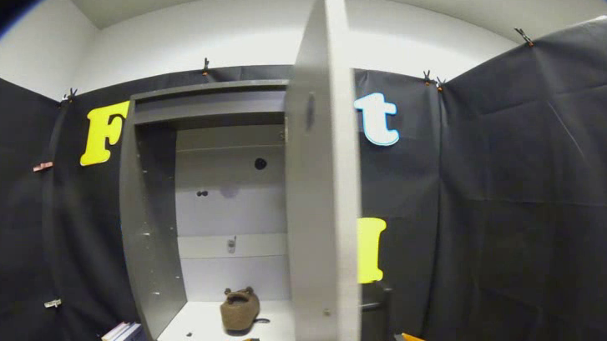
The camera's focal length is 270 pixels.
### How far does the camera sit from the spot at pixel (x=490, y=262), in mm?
807 mm

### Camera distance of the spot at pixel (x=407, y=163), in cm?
116.6 cm

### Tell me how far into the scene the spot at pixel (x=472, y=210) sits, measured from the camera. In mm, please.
954 mm

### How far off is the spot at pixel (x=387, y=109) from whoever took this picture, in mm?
1197 mm

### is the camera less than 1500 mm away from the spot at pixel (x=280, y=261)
yes

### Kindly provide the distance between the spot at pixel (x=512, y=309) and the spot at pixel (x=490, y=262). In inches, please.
9.3 in

